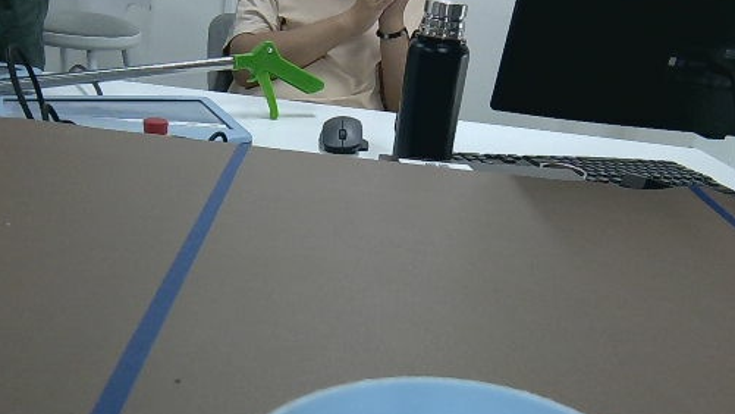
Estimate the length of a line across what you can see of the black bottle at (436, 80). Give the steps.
True size ≈ 6.5 cm
Edges: (405, 76), (463, 85)
Apparent size = sqrt((463 - 405)^2 + (85 - 76)^2) = 59 px
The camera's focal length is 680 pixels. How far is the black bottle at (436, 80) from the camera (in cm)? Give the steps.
Depth = focal length * true size / apparent size = 680 * 6.5 / 59 = 74.9 cm
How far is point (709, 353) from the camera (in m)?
0.348
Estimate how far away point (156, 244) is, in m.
0.384
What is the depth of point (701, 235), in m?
0.514
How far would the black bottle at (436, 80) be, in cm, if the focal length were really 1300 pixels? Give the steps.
Depth = focal length * true size / apparent size = 1300 * 6.5 / 59 = 143.2 cm
